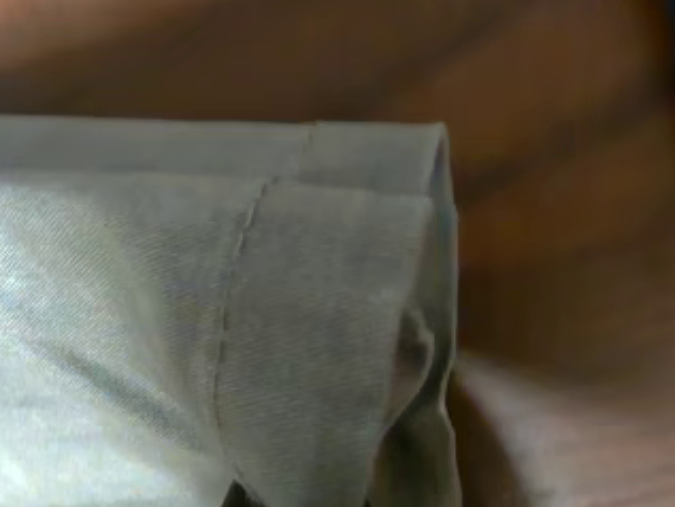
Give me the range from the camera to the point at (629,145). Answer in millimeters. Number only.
117
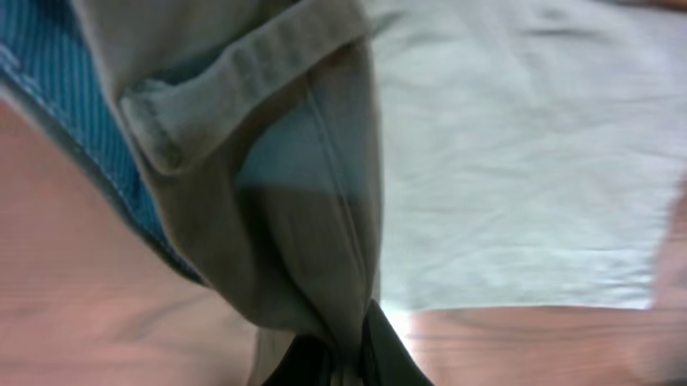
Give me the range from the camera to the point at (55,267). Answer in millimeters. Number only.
300
